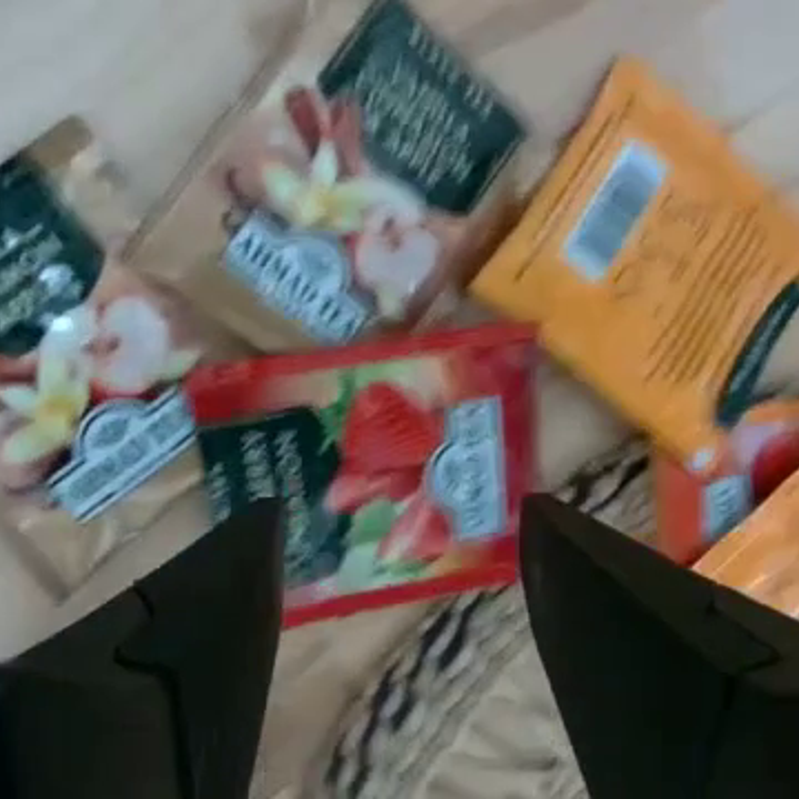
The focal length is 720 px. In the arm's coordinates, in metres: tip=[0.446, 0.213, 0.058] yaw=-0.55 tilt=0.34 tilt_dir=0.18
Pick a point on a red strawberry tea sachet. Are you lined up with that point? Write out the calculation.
Red strawberry tea sachet: pixel (373, 431)
Going straight down, the gripper lands at: (332, 466)
Offset right in the picture ~ 0.009 m
Offset up in the picture ~ 0.008 m
Picture right, in the arm's axes = (cos(yaw), sin(yaw)) = (cos(-0.55), sin(-0.55)) = (0.853, -0.523)
Picture up, in the arm's axes = (-sin(yaw), cos(yaw)) = (0.523, 0.853)
Move = offset right * picture right + offset up * picture up = 0.009 * (0.853, -0.523) + 0.008 * (0.523, 0.853) = (0.012, 0.002) m
Target = tip + move = (0.446, 0.213) + (0.012, 0.002) = (0.458, 0.215) m
Length of the move = sqrt(0.012**2 + 0.002**2) = 0.012 m
Lined up (within 0.02 m)? 0.012 < 0.02, so yes
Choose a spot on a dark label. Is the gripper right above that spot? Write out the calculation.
Dark label: pixel (442, 134)
Going straight down, the gripper lands at: (332, 466)
Offset right in the picture ~ 0.024 m
Offset up in the picture ~ 0.071 m
Picture right, in the arm's axes = (cos(yaw), sin(yaw)) = (cos(-0.55), sin(-0.55)) = (0.853, -0.523)
Picture up, in the arm's axes = (-sin(yaw), cos(yaw)) = (0.523, 0.853)
Move = offset right * picture right + offset up * picture up = 0.024 * (0.853, -0.523) + 0.071 * (0.523, 0.853) = (0.058, 0.048) m
Target = tip + move = (0.446, 0.213) + (0.058, 0.048) = (0.504, 0.261) m
Length of the move = sqrt(0.058**2 + 0.048**2) = 0.075 m
Lined up (within 0.02 m)? 0.075 >= 0.02, so no
